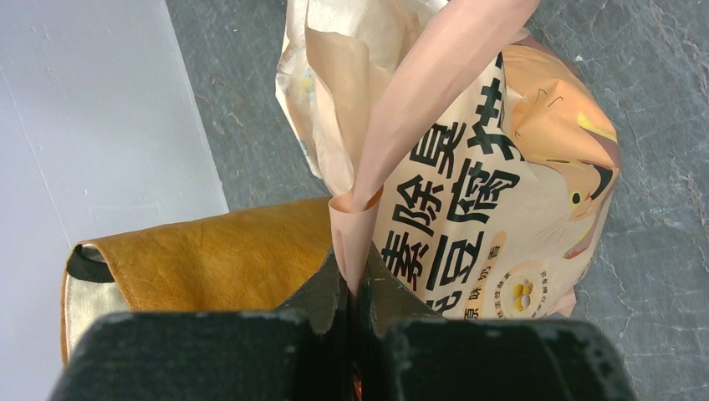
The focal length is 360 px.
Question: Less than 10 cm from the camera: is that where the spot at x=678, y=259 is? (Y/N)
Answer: N

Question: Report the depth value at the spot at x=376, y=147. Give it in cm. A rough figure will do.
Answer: 9 cm

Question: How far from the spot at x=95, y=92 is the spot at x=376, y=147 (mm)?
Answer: 628 mm

